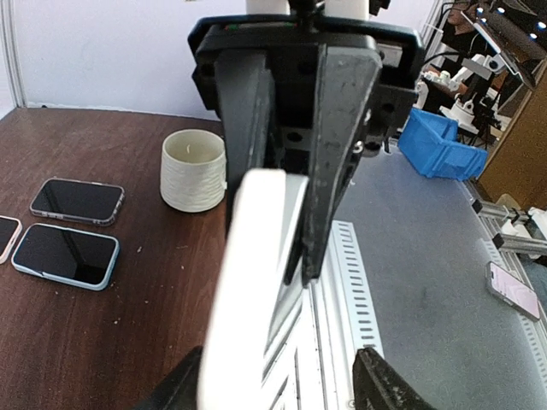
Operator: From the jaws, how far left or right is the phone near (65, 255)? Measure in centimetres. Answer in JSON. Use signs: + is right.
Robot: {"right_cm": -27.5}
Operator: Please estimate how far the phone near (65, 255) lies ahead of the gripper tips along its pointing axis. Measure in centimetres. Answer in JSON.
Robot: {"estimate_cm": 17.7}
